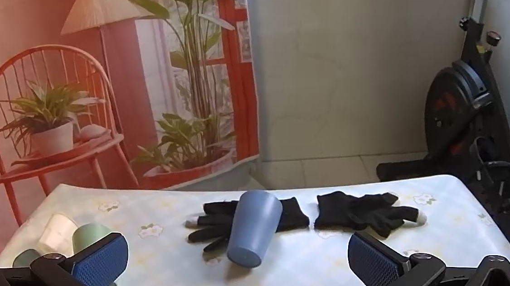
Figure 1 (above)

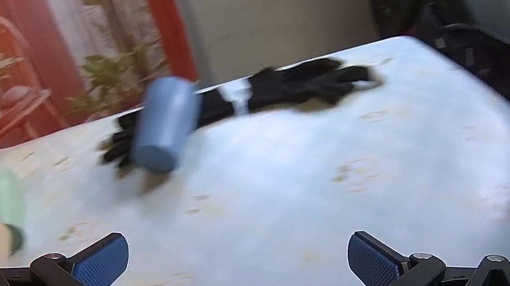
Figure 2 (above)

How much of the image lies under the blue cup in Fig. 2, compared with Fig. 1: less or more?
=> more
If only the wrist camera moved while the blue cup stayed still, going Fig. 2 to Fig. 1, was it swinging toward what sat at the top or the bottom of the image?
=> the top
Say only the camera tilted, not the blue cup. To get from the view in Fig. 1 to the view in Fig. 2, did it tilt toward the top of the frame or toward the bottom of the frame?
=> toward the bottom of the frame
